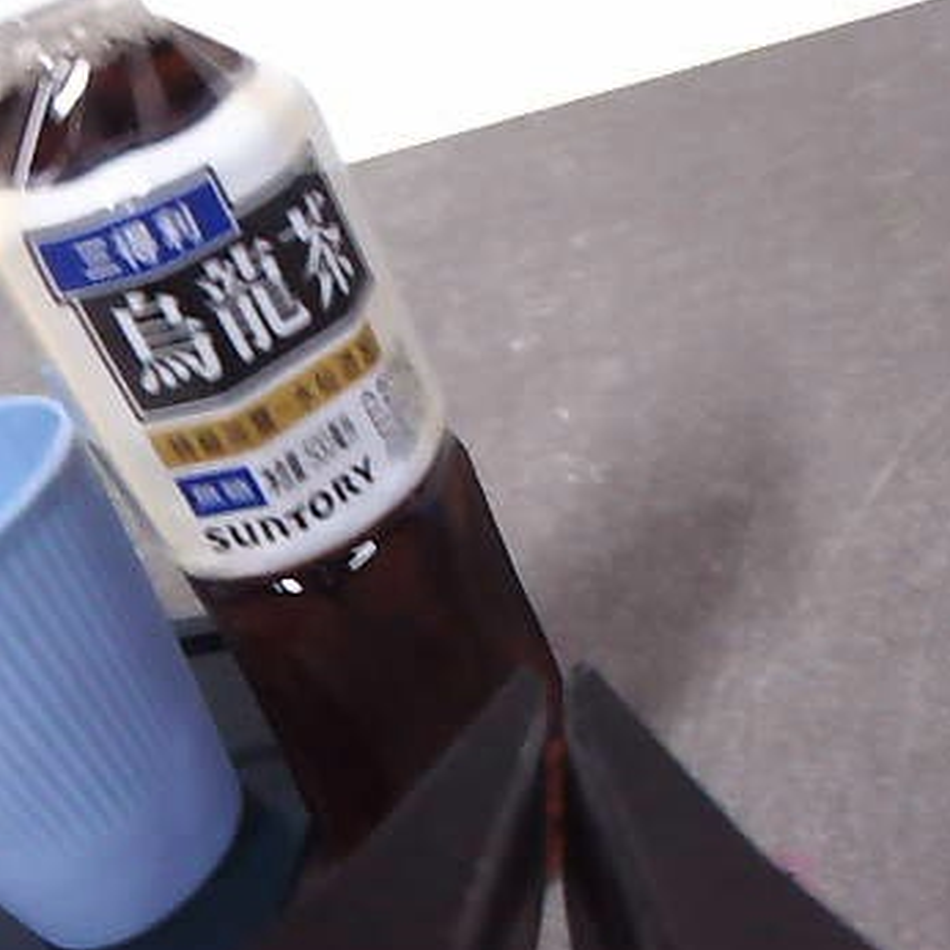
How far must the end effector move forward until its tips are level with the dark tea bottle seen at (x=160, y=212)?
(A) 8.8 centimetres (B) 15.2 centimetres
A
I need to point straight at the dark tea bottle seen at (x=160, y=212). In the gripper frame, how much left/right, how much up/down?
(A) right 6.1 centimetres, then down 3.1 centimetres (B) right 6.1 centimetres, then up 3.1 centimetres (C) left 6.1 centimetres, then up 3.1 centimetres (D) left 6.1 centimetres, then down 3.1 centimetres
C
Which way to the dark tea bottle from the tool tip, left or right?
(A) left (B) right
A
